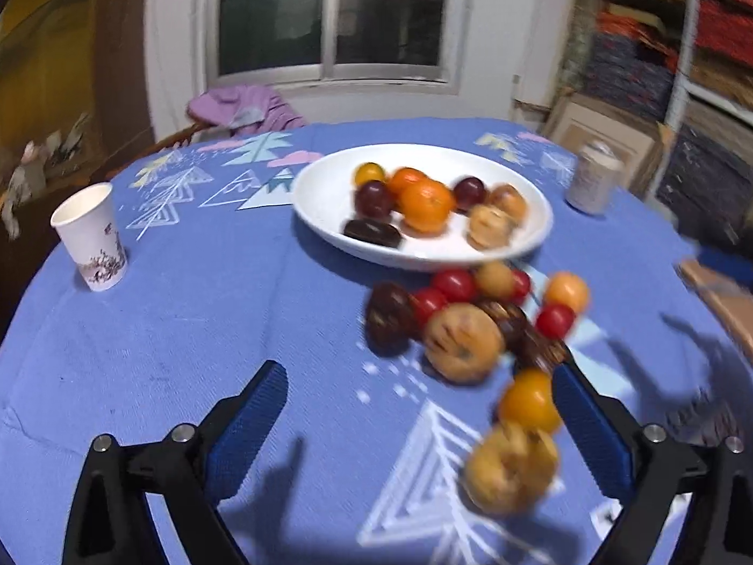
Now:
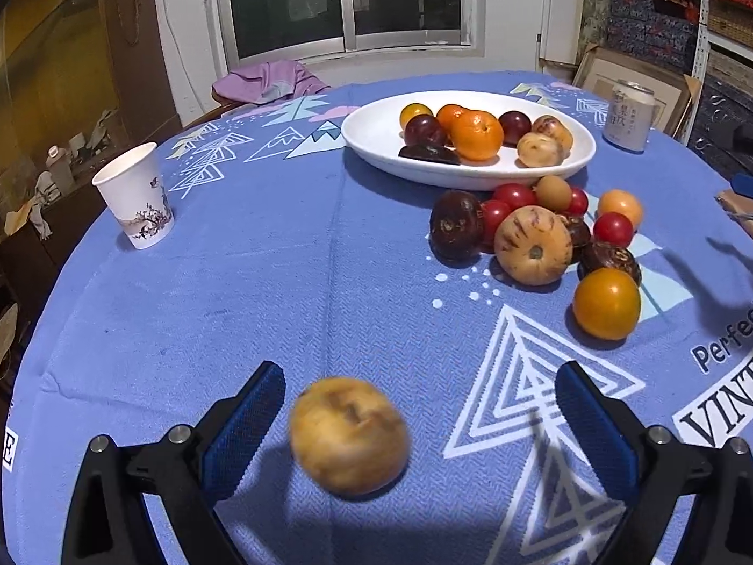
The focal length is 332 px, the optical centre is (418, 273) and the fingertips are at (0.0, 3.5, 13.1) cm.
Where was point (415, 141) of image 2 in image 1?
[362, 212]
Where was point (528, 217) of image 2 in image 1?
[457, 321]
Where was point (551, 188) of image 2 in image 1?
[492, 276]
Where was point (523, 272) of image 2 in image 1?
[450, 371]
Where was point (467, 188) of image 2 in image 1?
[407, 271]
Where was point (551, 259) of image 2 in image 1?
[478, 361]
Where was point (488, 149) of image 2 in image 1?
[436, 223]
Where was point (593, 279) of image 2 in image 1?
[521, 380]
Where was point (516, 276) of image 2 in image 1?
[443, 372]
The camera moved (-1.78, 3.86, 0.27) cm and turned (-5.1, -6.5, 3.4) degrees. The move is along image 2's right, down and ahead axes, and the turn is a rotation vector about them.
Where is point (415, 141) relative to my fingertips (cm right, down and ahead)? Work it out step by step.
Match in image 1: (362, 212)
Lens distortion: too large to triangulate
Depth ≈ 27.7 cm
Right of the camera ≈ -0.3 cm
Down from the camera ≈ -11.7 cm
From the fingertips = (right, down, depth) - fingertips = (-0.3, -11.7, 27.7) - (0.0, 3.5, 13.1) = (-0.3, -15.2, 14.6) cm
If I closed now, would that point be between the fingertips? no
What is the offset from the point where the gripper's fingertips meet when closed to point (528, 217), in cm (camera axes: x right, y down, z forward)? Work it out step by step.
Match in image 1: (457, 321)
Lens distortion: small
With the camera's turn undone = (457, 321) rotated by (5.1, 6.5, -3.4) degrees = (497, 288)
Shift in y = 288 - 217 = 71 px
Pixels from centre = 288 - 273 = 15 px
Depth = (focal length * move down - pixels from centre * move ahead) / shift = (332 * 3.86 - 15 * 0.27) / 71 = (1281.52 - 4.05) / 71 = 1277.47 / 71 = 18.0 cm
Right of the camera ≈ 6.3 cm
Down from the camera ≈ -3.2 cm
From the fingertips = (right, down, depth) - fingertips = (6.3, -3.2, 18.0) - (0.0, 3.5, 13.1) = (6.3, -6.7, 4.9) cm
If I closed now, would that point be between the fingertips? no
